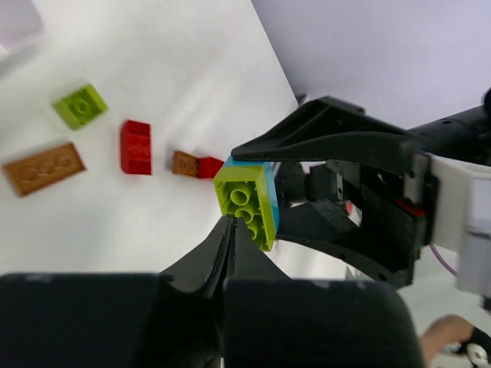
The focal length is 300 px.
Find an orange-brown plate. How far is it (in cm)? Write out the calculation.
Pixel: (43, 168)
Endpoints: (37, 152), (51, 184)
Size in the image = √((51 − 37)² + (184 − 152)²) = 35 px
Physical size ≈ 3.1 cm
Depth = focal length × physical size ÷ size in the image = 300 × 3.1 ÷ 35 = 26.6 cm
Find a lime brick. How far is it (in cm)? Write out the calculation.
Pixel: (80, 104)
Endpoints: (62, 118), (98, 94)
Size in the image = √((98 − 62)² + (118 − 94)²) = 43 px
Physical size ≈ 4.4 cm
Depth = focal length × physical size ÷ size in the image = 300 × 4.4 ÷ 43 = 30.7 cm
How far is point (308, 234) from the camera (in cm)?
23.3
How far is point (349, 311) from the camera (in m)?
0.031
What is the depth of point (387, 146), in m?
0.155
